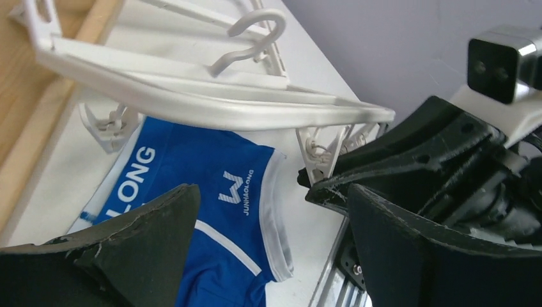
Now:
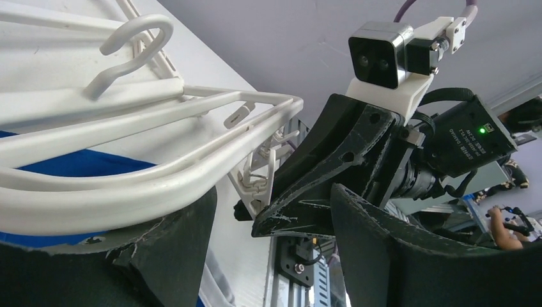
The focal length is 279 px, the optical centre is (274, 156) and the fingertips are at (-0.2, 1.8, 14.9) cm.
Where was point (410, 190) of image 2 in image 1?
[496, 224]
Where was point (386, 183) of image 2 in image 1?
[460, 200]
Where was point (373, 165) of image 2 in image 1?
[449, 176]
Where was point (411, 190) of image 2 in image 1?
[498, 224]
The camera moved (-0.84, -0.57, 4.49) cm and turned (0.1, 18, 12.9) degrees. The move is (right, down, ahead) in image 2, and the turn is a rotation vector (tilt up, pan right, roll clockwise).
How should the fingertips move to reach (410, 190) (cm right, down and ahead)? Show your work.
In image 1: (496, 224)
Lens distortion: too large to triangulate
Estimated depth ≈ 25.2 cm
Right of the camera = (x − centre x) × depth / focal length = (410 − 274) × 25.2 / 279 = 12.3 cm
Down from the camera = (y − centre y) × depth / focal length = (190 − 156) × 25.2 / 279 = 3.1 cm
Offset = (right, down, depth) − fingertips = (12.3, 3.1, 25.2) − (-0.2, 1.8, 14.9) = (12.5, 1.3, 10.3) cm
Between the fingers? no
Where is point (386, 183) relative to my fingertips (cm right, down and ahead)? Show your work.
In image 1: (460, 200)
Lens distortion: too large to triangulate
Estimated depth ≈ 20.4 cm
Right of the camera = (x − centre x) × depth / focal length = (386 − 274) × 20.4 / 279 = 8.2 cm
Down from the camera = (y − centre y) × depth / focal length = (183 − 156) × 20.4 / 279 = 2.0 cm
Offset = (right, down, depth) − fingertips = (8.2, 2.0, 20.4) − (-0.2, 1.8, 14.9) = (8.4, 0.2, 5.5) cm
Between the fingers? no
